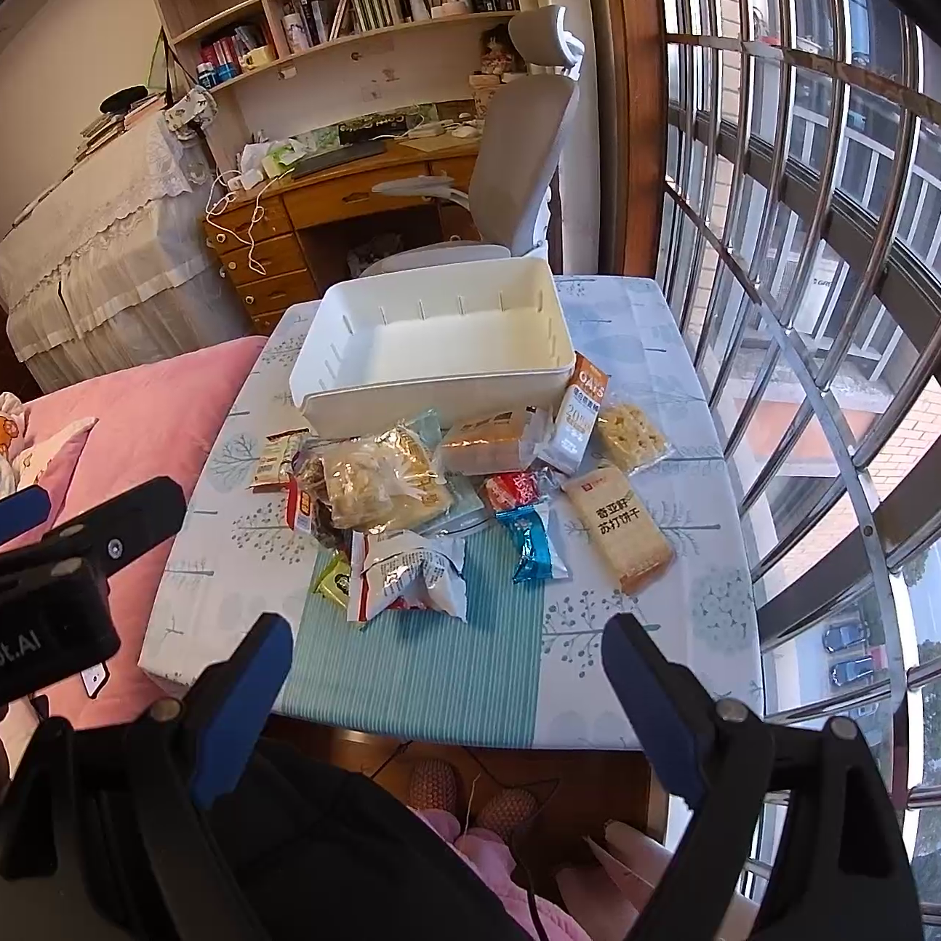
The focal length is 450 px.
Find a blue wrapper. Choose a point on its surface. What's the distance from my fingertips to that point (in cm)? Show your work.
Where the fingertips would meet: at (451, 619), depth ~ 12.9 cm
Blue wrapper: at (527, 525), depth ~ 40.0 cm
Ahead = object depth - fingertip depth = 40.0 - 12.9 = 27.1 cm
Right of the fingertips ~ 7.2 cm
Down from the fingertips ~ -1.0 cm
Total distance = sqrt(ahead**2 + right**2 + down**2) = sqrt(27.1**2 + 7.2**2 + (-1.0)**2) = 28.1 cm
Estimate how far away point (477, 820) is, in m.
0.770
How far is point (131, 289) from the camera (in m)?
1.289
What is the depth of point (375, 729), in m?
0.348
